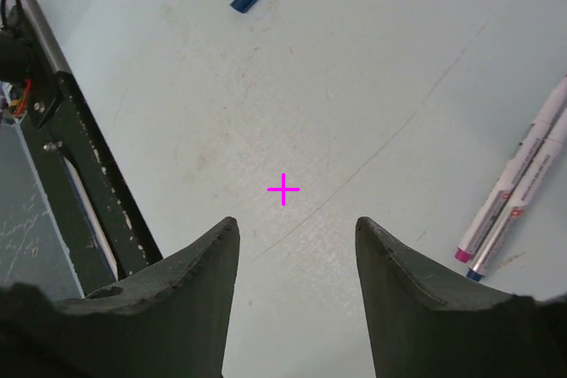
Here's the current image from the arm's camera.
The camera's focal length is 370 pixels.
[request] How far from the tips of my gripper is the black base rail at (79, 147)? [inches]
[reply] 16.9
